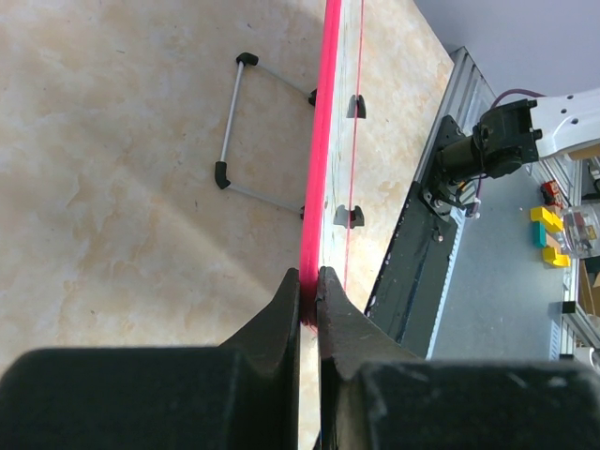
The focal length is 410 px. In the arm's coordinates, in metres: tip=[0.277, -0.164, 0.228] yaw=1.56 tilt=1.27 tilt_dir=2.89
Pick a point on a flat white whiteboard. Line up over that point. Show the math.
Flat white whiteboard: at (321, 141)
Spot straight below the gripper: (141, 318)
Gap right in the image ≈ -0.010 m (as if seen from straight overhead; perspective puts the point's pixel right of the landing spot)
Gap up in the image ≈ 0.045 m
Image right, in the arm's axes = (cos(yaw), sin(yaw)) = (cos(1.56), sin(1.56)) = (0.011, 1.000)
Image up, in the arm's axes = (-sin(yaw), cos(yaw)) = (-1.000, 0.011)
Move = gap right · image right + gap up · image up = -0.010 · (0.011, 1.000) + 0.045 · (-1.000, 0.011) = (-0.045, -0.010) m
Goal = tip + move = (0.277, -0.164) + (-0.045, -0.010) = (0.232, -0.174) m
Distance to move = √((-0.045)² + (-0.010)²) = 0.046 m
Lined up already (within 0.02 m)? 0.046 ≥ 0.02, so no
